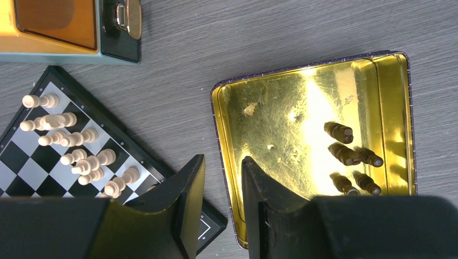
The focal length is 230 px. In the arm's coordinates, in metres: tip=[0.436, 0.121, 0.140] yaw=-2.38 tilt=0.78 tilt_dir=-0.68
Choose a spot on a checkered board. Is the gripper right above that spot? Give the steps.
Checkered board: pixel (35, 176)
Going straight down, the gripper lands at: (236, 137)
Error right in the image ≈ -0.253 m
Error up in the image ≈ -0.051 m
Image right, in the arm's axes = (cos(yaw), sin(yaw)) = (cos(-2.38), sin(-2.38)) = (-0.724, -0.690)
Image up, in the arm's axes = (-sin(yaw), cos(yaw)) = (0.690, -0.724)
Move = error right * image right + error up * image up = -0.253 * (-0.724, -0.690) + (-0.051) * (0.690, -0.724) = (0.148, 0.211) m
Goal = tip + move = (0.436, 0.121) + (0.148, 0.211) = (0.584, 0.332) m
Length of the move = sqrt(0.148^2 + 0.211^2) = 0.258 m
Lined up (within 0.02 m)? 0.258 >= 0.02, so no
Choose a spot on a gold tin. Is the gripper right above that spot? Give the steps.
Gold tin: pixel (275, 105)
Going straight down, the gripper lands at: (236, 137)
Error right in the image ≈ 0.043 m
Error up in the image ≈ 0.036 m
Image right, in the arm's axes = (cos(yaw), sin(yaw)) = (cos(-2.38), sin(-2.38)) = (-0.724, -0.690)
Image up, in the arm's axes = (-sin(yaw), cos(yaw)) = (0.690, -0.724)
Move = error right * image right + error up * image up = 0.043 * (-0.724, -0.690) + 0.036 * (0.690, -0.724) = (-0.006, -0.056) m
Goal = tip + move = (0.436, 0.121) + (-0.006, -0.056) = (0.430, 0.065) m
Length of the move = sqrt((-0.006)^2 + (-0.056)^2) = 0.056 m
Lined up (within 0.02 m)? 0.056 >= 0.02, so no
